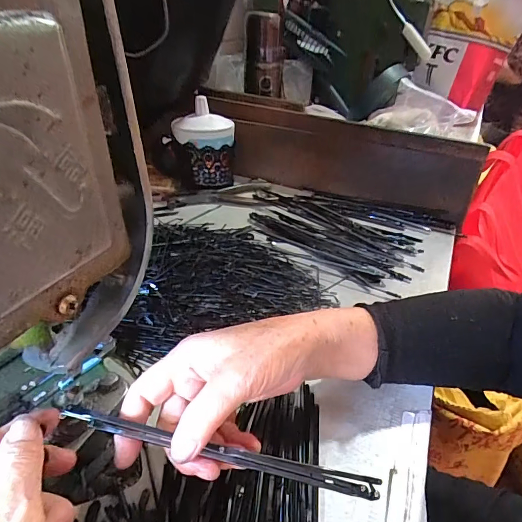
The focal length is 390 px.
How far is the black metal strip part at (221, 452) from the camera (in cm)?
22.6
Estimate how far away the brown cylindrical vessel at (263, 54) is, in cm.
64.1
